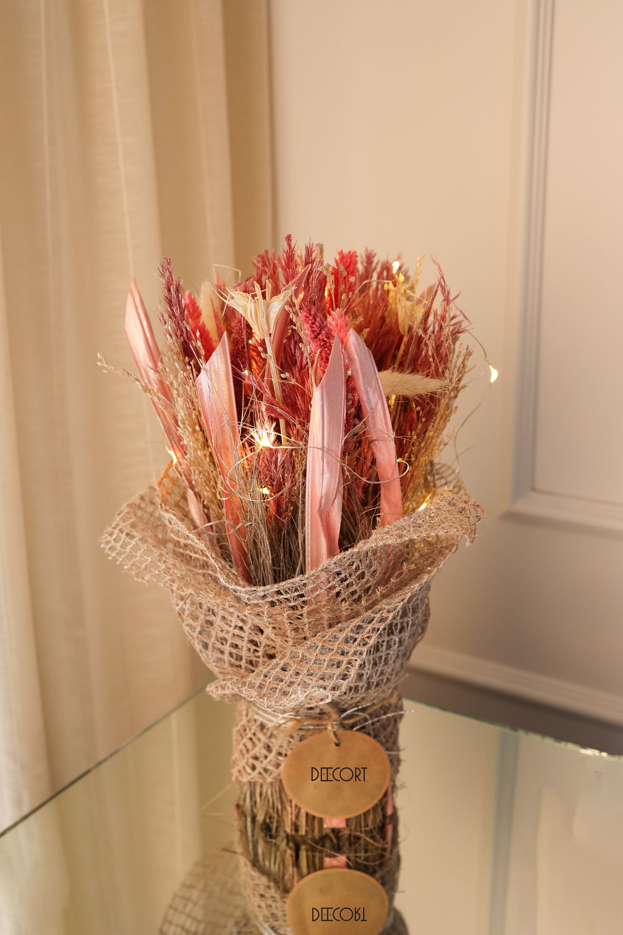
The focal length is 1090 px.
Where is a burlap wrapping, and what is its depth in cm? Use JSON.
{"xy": [295, 614], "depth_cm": 50.9}
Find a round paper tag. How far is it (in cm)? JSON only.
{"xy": [336, 773], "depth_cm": 55.3}
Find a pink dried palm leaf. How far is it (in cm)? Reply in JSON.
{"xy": [224, 443], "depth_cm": 50.5}
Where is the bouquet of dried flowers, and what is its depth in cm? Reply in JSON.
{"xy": [302, 402], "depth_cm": 49.2}
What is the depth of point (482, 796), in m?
0.63
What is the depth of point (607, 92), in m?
0.62
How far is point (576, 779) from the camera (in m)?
0.63
